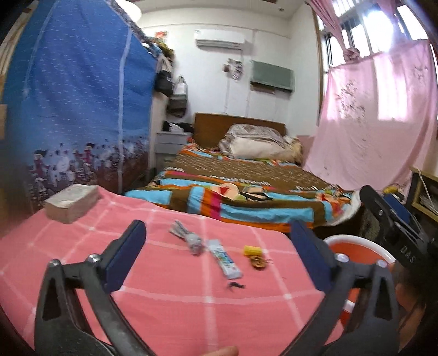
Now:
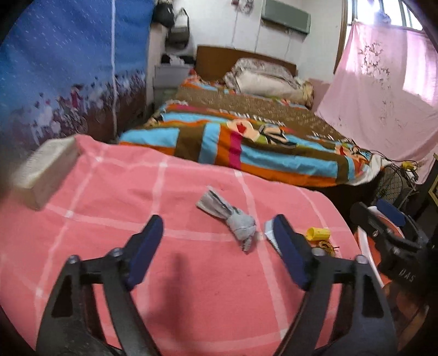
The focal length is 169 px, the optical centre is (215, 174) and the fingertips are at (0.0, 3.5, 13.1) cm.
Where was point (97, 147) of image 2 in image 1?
[111, 195]
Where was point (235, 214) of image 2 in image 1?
[189, 234]
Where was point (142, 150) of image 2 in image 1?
[141, 201]
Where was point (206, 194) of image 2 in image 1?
[174, 223]
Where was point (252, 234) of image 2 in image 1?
[197, 244]
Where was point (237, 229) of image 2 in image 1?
[188, 241]
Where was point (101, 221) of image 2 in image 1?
[113, 233]
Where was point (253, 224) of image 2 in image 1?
[198, 239]
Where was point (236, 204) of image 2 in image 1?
[195, 232]
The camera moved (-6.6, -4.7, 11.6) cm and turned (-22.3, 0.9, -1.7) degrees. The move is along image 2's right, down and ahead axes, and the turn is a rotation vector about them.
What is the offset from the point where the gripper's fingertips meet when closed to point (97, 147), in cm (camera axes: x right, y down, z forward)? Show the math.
Match in image 1: (111, 195)
Lens distortion: too large to triangulate
Estimated depth ~ 21.6 cm
Right of the camera ~ -18.6 cm
Down from the camera ~ -4.3 cm
Offset = (right, down, depth) - fingertips = (-18.6, -4.3, 21.6) - (0.0, 3.5, 13.1) = (-18.6, -7.8, 8.5) cm
Between the fingers? no
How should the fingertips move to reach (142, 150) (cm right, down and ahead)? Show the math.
Match in image 1: (141, 201)
Lens distortion: too large to triangulate
Estimated depth ~ 24.0 cm
Right of the camera ~ -11.3 cm
Down from the camera ~ -3.7 cm
Offset = (right, down, depth) - fingertips = (-11.3, -3.7, 24.0) - (0.0, 3.5, 13.1) = (-11.3, -7.2, 10.9) cm
Between the fingers? no
